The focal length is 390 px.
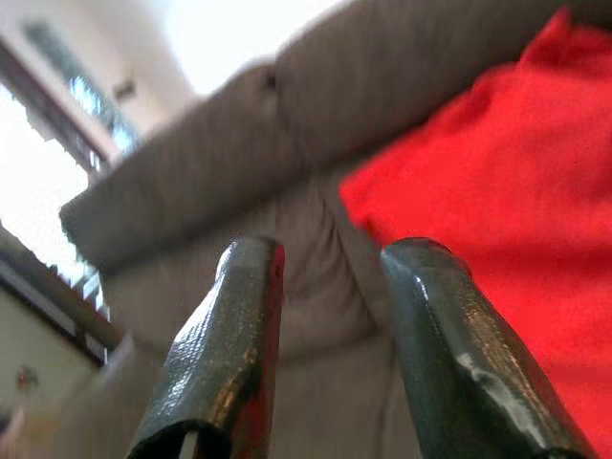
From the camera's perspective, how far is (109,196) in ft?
2.710

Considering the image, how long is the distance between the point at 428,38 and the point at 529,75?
12.8 centimetres

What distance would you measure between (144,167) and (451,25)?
603mm

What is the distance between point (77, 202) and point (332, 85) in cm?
66.4

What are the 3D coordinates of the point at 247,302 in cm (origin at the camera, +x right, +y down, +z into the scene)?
(-1.0, 1.3, 6.6)

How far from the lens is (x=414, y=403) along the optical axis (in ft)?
0.253

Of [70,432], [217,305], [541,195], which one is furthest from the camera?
[70,432]

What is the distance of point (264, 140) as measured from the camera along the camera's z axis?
2.156 ft

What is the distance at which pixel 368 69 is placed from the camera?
0.532 m

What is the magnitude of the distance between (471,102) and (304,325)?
47.9cm

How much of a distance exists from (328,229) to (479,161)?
0.965ft

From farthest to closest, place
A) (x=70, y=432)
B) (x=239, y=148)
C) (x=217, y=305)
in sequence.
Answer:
(x=70, y=432) → (x=239, y=148) → (x=217, y=305)

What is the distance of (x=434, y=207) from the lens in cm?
49.2

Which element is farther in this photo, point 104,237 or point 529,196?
point 104,237

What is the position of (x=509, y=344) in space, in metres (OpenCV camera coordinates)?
(0.031, 0.018, 0.059)

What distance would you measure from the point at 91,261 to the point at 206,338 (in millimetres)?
984

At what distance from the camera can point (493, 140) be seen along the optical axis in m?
0.461

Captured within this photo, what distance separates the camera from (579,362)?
33.6 cm

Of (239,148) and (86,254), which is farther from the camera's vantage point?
(86,254)

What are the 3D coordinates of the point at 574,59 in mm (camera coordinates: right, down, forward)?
(308, -192, 440)

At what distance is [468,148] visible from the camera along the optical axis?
0.482 meters

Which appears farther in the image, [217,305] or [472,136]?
[472,136]

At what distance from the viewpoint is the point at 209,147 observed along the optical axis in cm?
69.3
